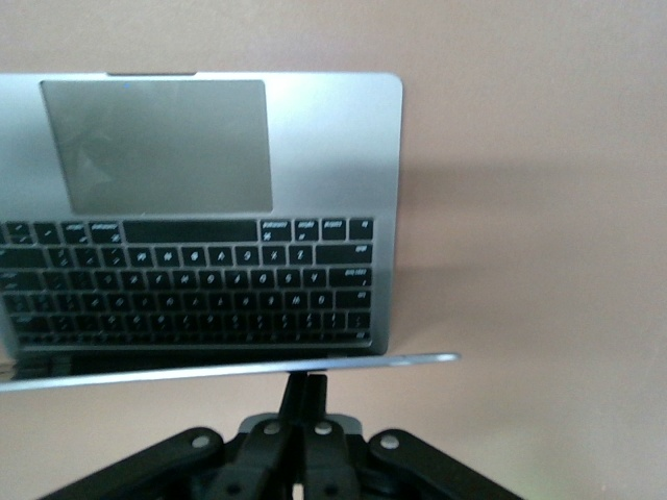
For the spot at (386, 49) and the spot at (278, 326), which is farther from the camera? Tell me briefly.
The spot at (278, 326) sits farther back.
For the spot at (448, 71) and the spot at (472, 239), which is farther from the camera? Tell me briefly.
The spot at (472, 239) sits farther back.
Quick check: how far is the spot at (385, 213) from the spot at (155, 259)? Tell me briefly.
Just about 6.5 inches.
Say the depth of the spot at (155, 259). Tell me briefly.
About 11.3 inches from the camera.
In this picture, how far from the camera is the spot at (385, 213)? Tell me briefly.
The camera is 11.0 inches from the spot at (385, 213).
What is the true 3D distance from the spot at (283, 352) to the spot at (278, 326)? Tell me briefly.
approx 1.0 inches
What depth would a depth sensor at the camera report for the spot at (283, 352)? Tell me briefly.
Estimated at 12.6 inches.
